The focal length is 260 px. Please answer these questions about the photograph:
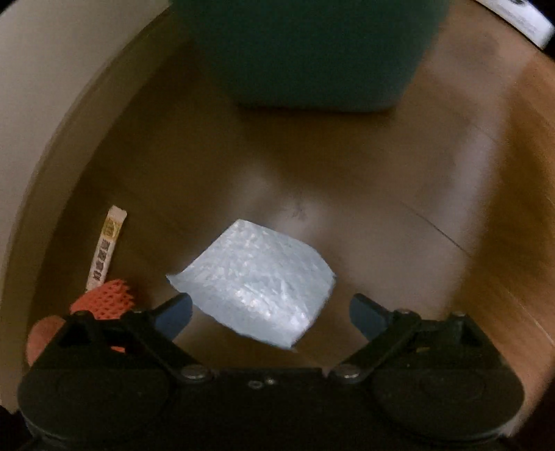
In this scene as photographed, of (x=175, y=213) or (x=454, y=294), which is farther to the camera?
(x=175, y=213)

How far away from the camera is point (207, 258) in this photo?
232 mm

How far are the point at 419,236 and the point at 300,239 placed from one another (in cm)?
11.3

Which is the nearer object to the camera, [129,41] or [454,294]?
[454,294]

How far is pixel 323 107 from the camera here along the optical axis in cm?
23.0

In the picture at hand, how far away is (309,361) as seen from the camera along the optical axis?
8.63 inches

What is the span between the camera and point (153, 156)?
0.900ft

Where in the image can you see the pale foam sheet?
(256, 284)

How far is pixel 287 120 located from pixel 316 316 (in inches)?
7.60

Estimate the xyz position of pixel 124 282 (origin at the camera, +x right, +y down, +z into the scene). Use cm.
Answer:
(-16.8, 5.2, 26.4)

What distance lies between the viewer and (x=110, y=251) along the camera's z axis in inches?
10.76

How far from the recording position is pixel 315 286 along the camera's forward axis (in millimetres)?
215

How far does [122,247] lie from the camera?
0.889ft

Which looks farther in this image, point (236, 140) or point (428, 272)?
point (236, 140)

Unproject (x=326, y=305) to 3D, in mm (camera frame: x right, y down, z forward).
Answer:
(51, 61, 220)

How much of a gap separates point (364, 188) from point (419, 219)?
61 mm

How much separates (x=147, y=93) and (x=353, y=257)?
33.7cm

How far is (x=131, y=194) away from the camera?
27.6cm
